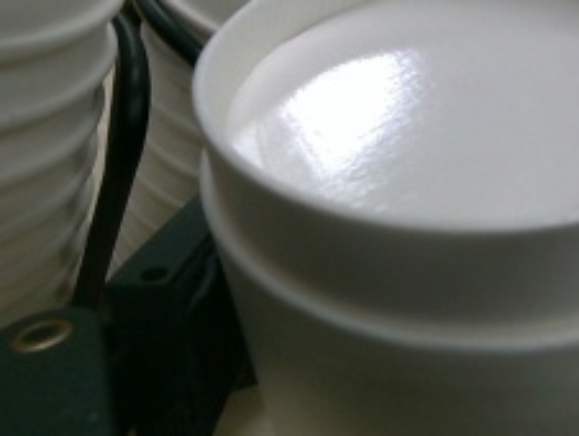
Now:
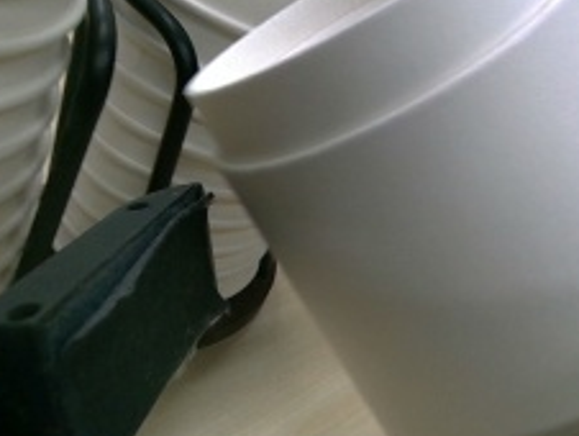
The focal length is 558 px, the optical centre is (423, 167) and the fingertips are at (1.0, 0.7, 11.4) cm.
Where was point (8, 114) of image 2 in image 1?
[42, 178]
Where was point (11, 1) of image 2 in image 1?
[31, 63]
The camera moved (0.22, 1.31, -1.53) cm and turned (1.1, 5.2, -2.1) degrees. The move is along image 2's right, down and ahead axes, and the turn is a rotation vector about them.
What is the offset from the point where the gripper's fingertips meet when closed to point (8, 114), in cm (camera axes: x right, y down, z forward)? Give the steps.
Same point in image 1: (42, 178)
Lens distortion: small
With the camera's turn undone = (42, 178) rotated by (-1.1, -5.2, 2.1) degrees = (-38, 174)
Disparity in y = 174 - 114 = 60 px
Pixels from centre = 174 - 167 = 7 px
Depth = (focal length * move down - pixels from centre * move ahead) / disparity = (558 * 1.31 - 7 * (-1.53)) / 60 = (730.98 - (-10.71)) / 60 = 741.69 / 60 = 12.4 cm
Right of the camera = (x - centre x) * depth / focal length = (8 - 423) * 12.4 / 558 = -9.2 cm
Down from the camera = (y - centre y) * depth / focal length = (114 - 167) * 12.4 / 558 = -1.2 cm
From the fingertips = (right, down, depth) - fingertips = (-9.2, -1.2, 12.4) - (1.0, 0.7, 11.4) = (-10.2, -1.9, 1.0) cm
Would closing now pinch that exact spot? no
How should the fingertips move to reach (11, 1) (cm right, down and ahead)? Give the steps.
Same point in image 1: (31, 63)
Lens distortion: small
With the camera's turn undone = (31, 63) rotated by (-1.1, -5.2, 2.1) degrees = (-44, 51)
Disparity in x = -44 - 11 = -55 px
Pixels from centre = -44 - 423 = -467 px
Depth = (focal length * move right - pixels from centre * move ahead) / disparity = (558 * 0.22 - (-467) * (-1.53)) / (-55) = (122.76 - 714.51) / (-55) = -591.75 / (-55) = 10.8 cm
Right of the camera: about -8.1 cm
Down from the camera: about -3.3 cm
From the fingertips = (right, down, depth) - fingertips = (-8.1, -3.3, 10.8) - (1.0, 0.7, 11.4) = (-9.1, -4.0, -0.6) cm
Would closing now pinch that exact spot? no
